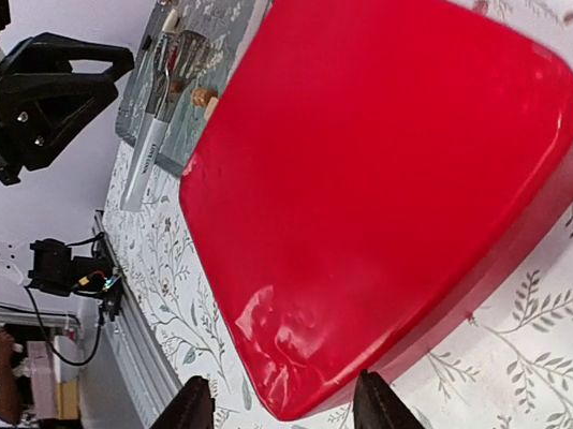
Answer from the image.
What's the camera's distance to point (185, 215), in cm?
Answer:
24.0 cm.
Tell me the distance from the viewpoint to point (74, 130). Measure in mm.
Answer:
200 mm.
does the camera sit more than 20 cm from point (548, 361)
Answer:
No.
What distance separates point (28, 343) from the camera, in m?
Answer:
0.852 m.
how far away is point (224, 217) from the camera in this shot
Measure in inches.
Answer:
7.8 in.
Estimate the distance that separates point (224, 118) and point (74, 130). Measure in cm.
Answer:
9.8 cm.
